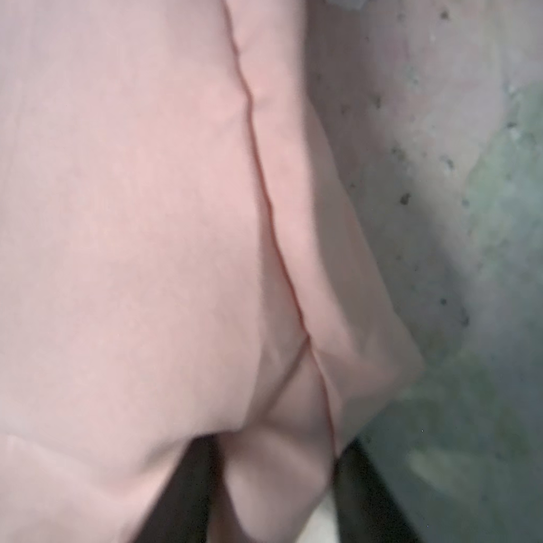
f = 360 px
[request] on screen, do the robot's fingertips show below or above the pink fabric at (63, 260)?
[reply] below
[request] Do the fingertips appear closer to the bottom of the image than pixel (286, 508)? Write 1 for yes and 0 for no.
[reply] 0
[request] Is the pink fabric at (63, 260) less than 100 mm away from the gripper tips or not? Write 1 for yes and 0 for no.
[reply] 1
